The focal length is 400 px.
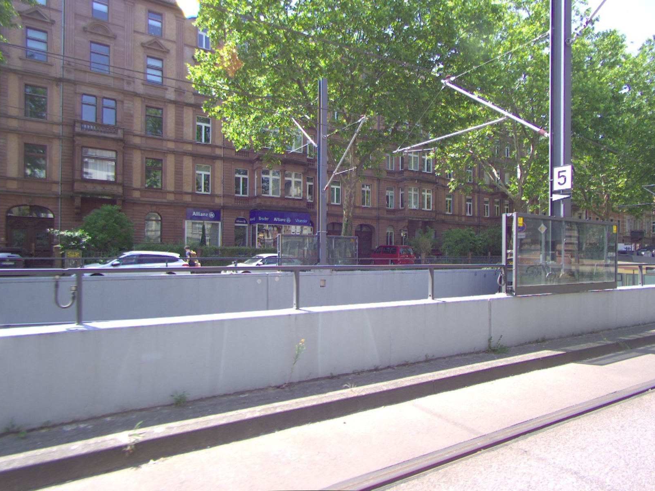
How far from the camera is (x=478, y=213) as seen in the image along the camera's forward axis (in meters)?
48.1

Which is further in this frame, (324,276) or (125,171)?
(125,171)

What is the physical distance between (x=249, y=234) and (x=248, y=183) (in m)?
4.03

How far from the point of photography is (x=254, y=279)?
40.3 ft

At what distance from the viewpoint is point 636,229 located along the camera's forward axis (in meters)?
67.6

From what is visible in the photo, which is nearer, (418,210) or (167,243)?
(167,243)

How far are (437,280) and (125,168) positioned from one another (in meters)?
22.9

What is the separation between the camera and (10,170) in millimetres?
24861

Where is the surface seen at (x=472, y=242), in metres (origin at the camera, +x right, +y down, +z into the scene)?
(14.09, -0.32, 39.50)

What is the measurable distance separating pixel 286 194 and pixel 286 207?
1234 mm

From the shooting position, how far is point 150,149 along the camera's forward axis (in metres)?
29.1

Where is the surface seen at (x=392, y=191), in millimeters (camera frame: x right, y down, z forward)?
(6628, -5298, 41226)

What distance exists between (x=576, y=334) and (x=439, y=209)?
39386mm

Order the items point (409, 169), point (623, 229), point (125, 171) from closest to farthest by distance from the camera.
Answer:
point (125, 171), point (409, 169), point (623, 229)

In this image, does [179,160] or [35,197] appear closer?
[35,197]

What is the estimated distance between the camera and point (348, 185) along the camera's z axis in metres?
22.6

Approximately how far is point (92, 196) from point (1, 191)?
489 cm

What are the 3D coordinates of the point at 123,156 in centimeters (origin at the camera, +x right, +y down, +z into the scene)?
(-1435, -597, 2806)

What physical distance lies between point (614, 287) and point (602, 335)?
1.58 meters

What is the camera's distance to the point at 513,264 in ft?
19.7

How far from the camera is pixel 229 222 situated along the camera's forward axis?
32016 millimetres

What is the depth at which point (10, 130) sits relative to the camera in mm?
24899

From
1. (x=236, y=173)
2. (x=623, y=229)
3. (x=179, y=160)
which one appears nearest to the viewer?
(x=179, y=160)
